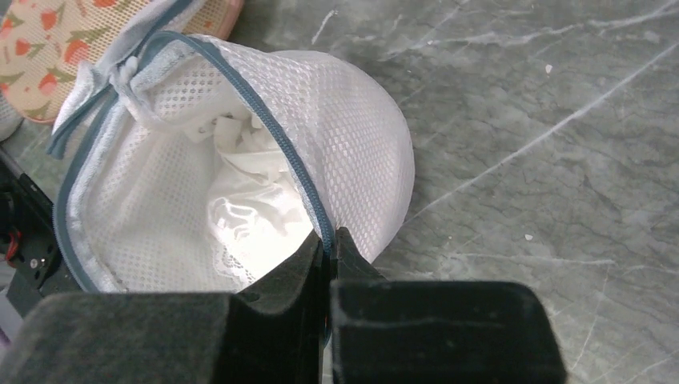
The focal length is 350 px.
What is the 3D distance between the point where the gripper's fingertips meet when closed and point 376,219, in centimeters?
2.7

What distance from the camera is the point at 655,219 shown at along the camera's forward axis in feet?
0.647

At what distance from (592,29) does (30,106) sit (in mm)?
470

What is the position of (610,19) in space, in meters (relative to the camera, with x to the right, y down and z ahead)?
(0.161, -0.104, 0.209)

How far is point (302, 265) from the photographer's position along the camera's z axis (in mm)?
97

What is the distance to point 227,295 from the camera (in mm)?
34

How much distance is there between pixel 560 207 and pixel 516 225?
0.089 feet

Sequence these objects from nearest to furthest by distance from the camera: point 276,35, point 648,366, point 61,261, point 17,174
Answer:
1. point 648,366
2. point 276,35
3. point 61,261
4. point 17,174

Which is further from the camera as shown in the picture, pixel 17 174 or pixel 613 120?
pixel 17 174

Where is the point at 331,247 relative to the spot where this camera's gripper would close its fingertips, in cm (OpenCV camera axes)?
(0.1, 0.0, -3.4)

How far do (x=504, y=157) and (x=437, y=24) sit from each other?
105 mm

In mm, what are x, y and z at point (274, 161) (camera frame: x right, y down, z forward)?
(-45, -18, 217)

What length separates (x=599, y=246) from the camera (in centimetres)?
20.6

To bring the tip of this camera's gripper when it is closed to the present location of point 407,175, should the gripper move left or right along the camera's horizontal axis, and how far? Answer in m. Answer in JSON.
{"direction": "right", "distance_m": 0.041}

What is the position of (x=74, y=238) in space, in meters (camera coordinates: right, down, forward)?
(-0.138, 0.024, 0.174)

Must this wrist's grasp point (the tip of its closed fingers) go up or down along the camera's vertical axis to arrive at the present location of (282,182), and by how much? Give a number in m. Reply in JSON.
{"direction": "up", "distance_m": 0.024}

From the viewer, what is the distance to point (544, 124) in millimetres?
219

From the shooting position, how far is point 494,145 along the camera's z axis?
0.751 feet

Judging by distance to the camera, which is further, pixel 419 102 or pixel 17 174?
pixel 17 174

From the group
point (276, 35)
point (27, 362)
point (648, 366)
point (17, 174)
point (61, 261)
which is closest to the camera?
point (27, 362)

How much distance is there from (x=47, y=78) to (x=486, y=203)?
399mm

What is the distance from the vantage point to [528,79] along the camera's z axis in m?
0.223

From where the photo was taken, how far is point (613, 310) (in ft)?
0.664

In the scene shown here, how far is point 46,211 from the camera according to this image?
38.1 cm

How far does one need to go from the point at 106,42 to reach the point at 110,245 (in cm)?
21.2
